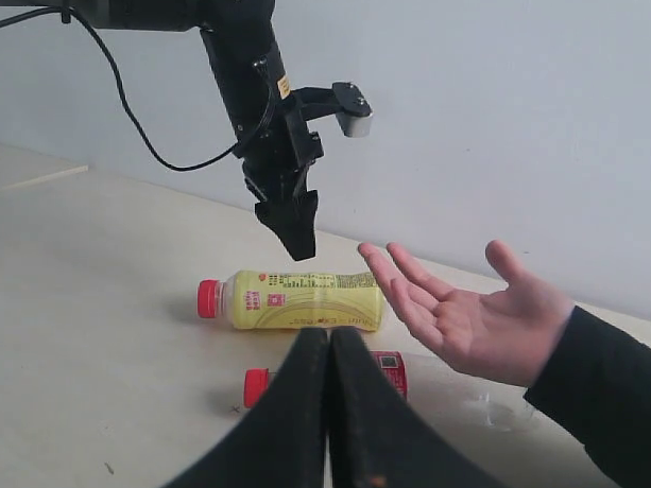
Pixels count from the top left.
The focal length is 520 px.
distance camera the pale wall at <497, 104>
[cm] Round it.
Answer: 62 cm.
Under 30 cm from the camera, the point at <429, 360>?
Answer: No.
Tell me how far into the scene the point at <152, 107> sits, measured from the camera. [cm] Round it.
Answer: 89 cm.
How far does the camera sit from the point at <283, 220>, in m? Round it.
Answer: 0.46 m.
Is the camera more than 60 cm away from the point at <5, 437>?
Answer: No.
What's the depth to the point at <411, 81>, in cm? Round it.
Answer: 66 cm.
